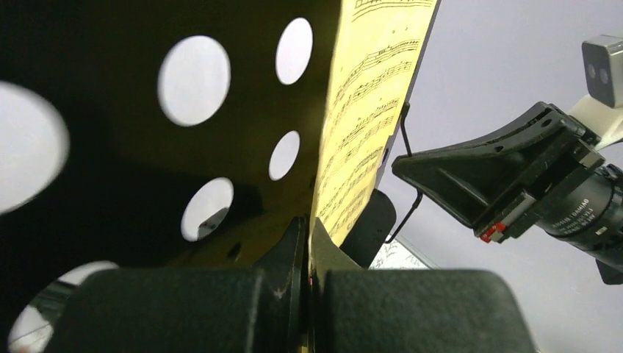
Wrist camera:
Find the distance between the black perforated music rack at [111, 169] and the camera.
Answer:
6.8 cm
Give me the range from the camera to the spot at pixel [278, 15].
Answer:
9.4 cm
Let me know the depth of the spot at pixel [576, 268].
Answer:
63.5 cm
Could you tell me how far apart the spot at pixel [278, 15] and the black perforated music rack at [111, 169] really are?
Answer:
6.4 cm
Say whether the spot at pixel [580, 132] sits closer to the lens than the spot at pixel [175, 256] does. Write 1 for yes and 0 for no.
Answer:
0
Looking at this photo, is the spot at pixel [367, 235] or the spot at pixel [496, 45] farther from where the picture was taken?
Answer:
the spot at pixel [496, 45]
